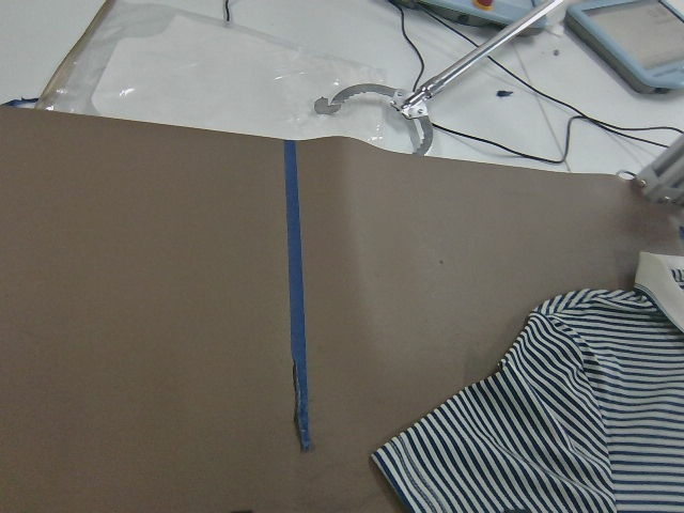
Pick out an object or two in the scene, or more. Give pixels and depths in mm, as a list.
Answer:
- collar [665, 285]: 322 mm
- sleeve [503, 428]: 255 mm

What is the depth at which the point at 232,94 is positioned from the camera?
19.28 inches

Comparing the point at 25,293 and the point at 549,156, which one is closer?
the point at 25,293

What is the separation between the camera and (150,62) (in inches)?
19.28

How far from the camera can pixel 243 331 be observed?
260 mm

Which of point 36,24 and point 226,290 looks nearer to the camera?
point 226,290

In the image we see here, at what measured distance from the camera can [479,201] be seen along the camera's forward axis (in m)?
0.337

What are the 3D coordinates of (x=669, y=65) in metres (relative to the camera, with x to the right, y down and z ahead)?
(0.441, -0.262, 0.667)

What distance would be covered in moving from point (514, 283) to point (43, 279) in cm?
26.5

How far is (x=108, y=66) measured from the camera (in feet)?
1.564

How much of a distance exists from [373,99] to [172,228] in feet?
1.019

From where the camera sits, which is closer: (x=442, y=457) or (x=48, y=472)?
(x=48, y=472)

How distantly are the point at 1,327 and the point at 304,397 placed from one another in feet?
0.496

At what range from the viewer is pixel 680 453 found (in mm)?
260

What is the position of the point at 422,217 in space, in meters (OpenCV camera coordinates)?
(0.052, -0.027, 0.321)

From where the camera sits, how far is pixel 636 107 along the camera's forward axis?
608mm

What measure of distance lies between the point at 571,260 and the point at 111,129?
0.307 metres

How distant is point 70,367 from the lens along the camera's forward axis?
236mm
